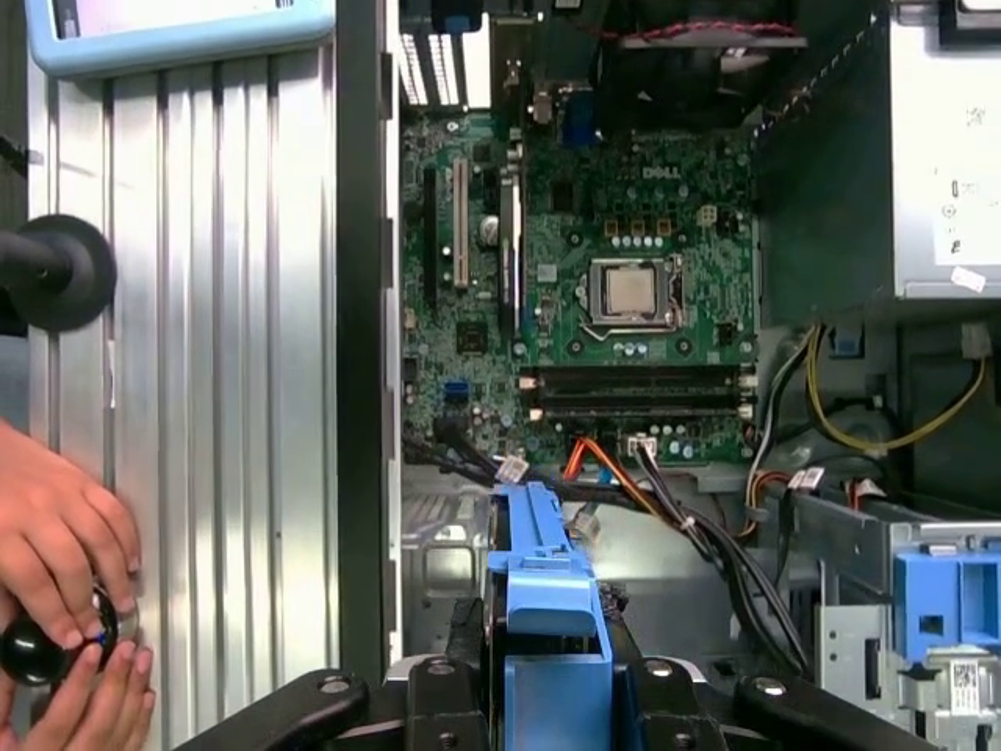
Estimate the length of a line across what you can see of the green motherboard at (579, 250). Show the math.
Actual span: about 19.8 cm
Opposite edges: (579, 146), (579, 432)
Span in the image = 432 - 146 = 286 px
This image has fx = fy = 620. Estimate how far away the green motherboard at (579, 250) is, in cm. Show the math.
Distance from the camera = focal length * actual span / span in the image = 620 * 19.8 / 286 = 42.9 cm
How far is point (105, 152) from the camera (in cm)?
44.4
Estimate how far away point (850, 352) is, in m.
0.437
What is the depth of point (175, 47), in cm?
41.4
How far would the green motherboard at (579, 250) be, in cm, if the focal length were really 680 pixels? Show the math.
Distance from the camera = focal length * actual span / span in the image = 680 * 19.8 / 286 = 47.1 cm
